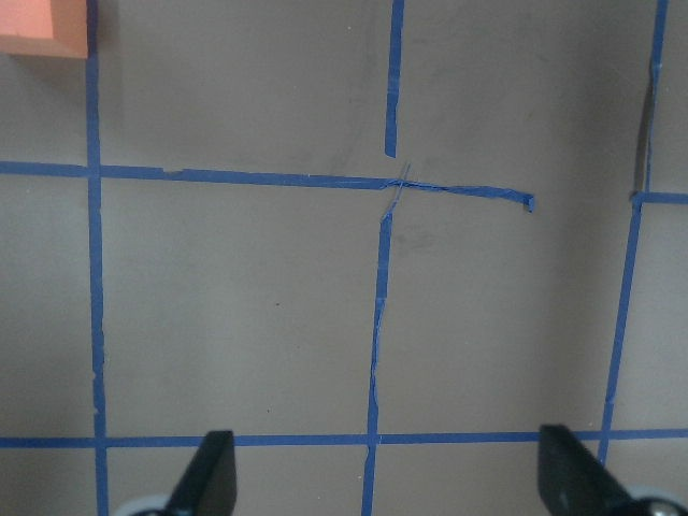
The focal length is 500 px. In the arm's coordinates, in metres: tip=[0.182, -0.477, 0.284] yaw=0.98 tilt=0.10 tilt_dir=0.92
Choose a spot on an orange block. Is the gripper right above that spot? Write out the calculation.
Orange block: at (37, 27)
Going straight down, the gripper lands at: (327, 291)
Error right in the image ≈ -0.199 m
Error up in the image ≈ 0.203 m
Image right, in the arm's axes = (cos(yaw), sin(yaw)) = (cos(0.98), sin(0.98)) = (0.557, 0.830)
Image up, in the arm's axes = (-sin(yaw), cos(yaw)) = (-0.830, 0.557)
Move = error right × image right + error up × image up = -0.199 × (0.557, 0.830) + 0.203 × (-0.830, 0.557) = (-0.279, -0.052) m
Target = tip + move = (0.182, -0.477) + (-0.279, -0.052) = (-0.097, -0.529) m
Length of the move = √((-0.279)² + (-0.052)²) = 0.284 m
Lined up (within 0.02 m)? 0.284 ≥ 0.02, so no
